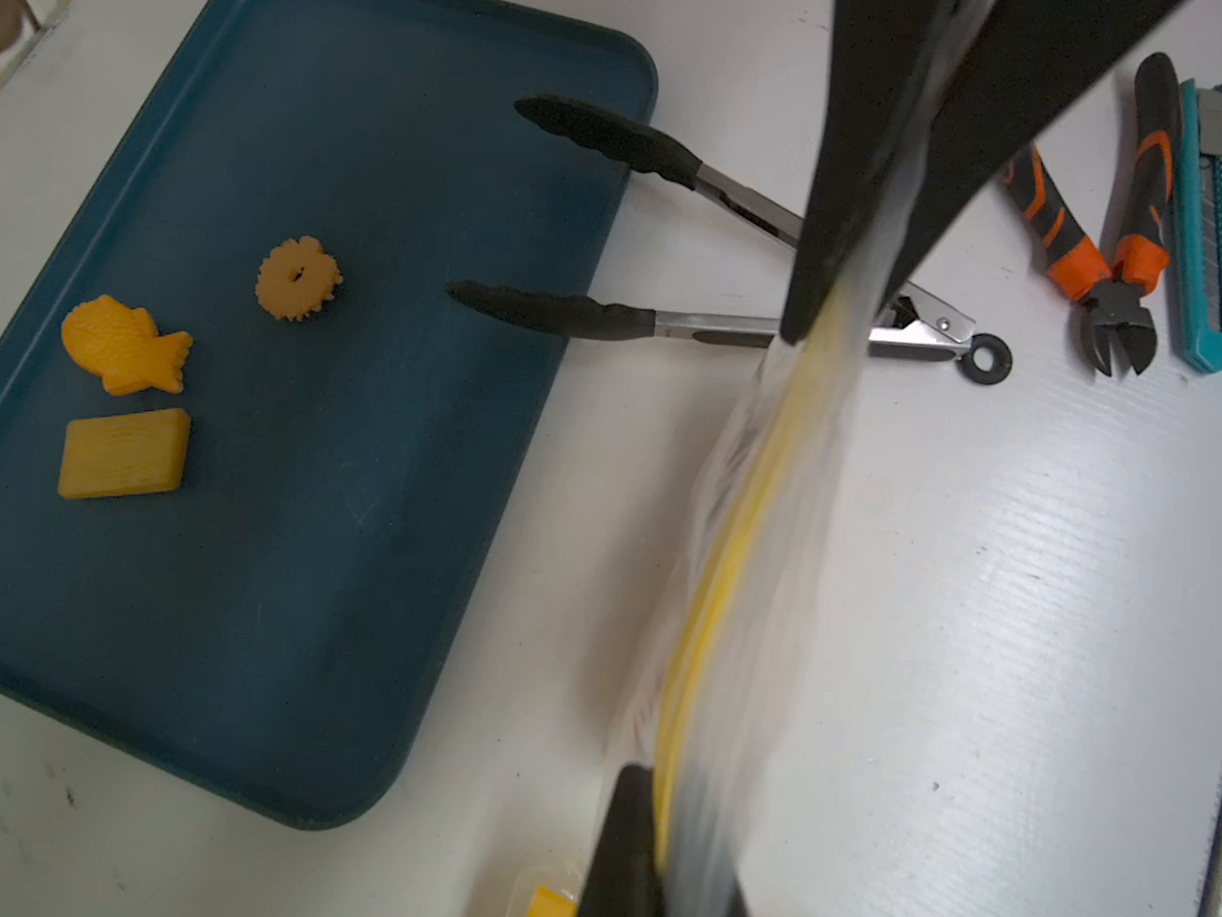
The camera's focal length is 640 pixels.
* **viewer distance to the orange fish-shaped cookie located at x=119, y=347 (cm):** 30.5
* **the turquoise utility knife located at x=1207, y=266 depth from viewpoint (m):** 0.298
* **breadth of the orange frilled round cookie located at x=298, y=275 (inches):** 1.5
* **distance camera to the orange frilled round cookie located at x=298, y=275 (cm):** 32.4
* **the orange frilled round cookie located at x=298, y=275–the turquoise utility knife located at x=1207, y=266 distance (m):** 0.437
